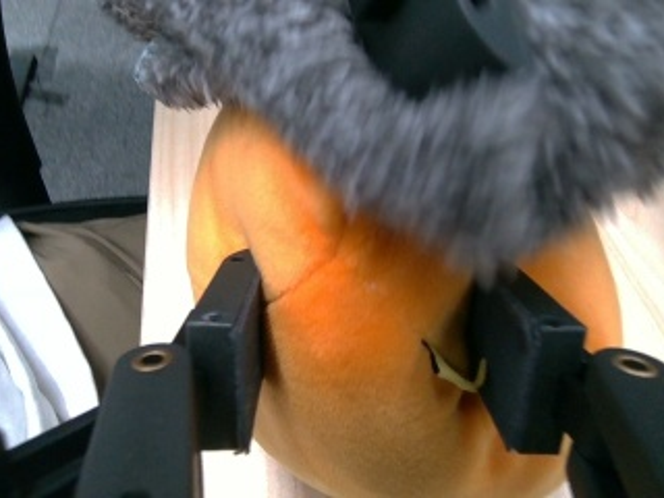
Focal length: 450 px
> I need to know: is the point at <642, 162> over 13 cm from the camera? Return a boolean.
false
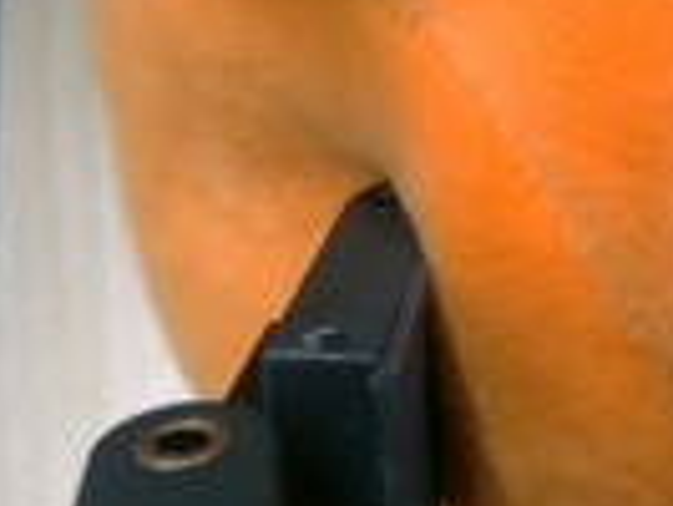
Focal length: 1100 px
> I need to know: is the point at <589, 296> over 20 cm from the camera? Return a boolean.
false
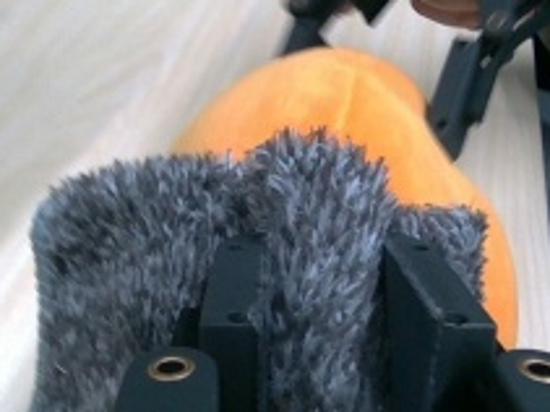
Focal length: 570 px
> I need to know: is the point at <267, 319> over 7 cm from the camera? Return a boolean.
true
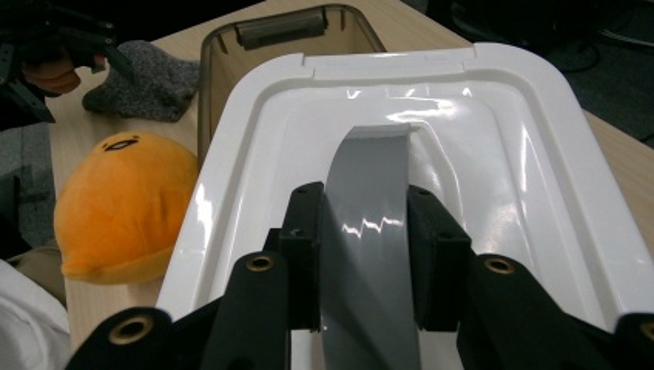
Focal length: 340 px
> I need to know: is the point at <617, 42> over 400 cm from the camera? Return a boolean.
false
